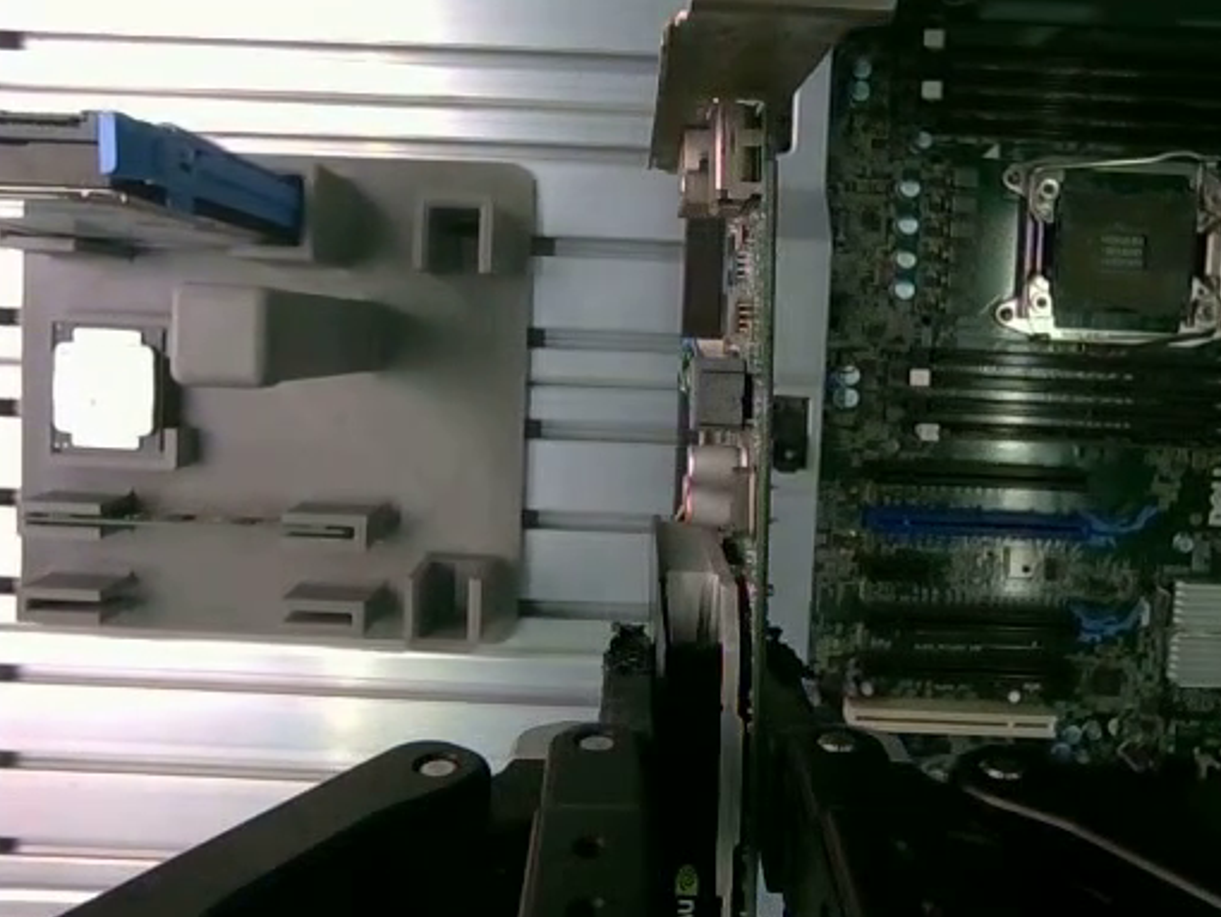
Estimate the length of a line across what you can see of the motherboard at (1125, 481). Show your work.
Real size ≈ 30.6 cm
Opposite edges: (1115, 761), (1142, 32)
Size in pixels = sqrt((1142 - 1115)^2 + (761 - 32)^2) = 729 px
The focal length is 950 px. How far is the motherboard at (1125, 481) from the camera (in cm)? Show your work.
Depth = focal length * real size / size in pixels = 950 * 30.6 / 729 = 39.9 cm
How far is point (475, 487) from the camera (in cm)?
40.9
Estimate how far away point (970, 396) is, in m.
0.391
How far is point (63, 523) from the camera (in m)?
0.385
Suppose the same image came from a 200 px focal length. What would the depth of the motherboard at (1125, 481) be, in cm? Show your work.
Depth = focal length * real size / size in pixels = 200 * 30.6 / 729 = 8.4 cm
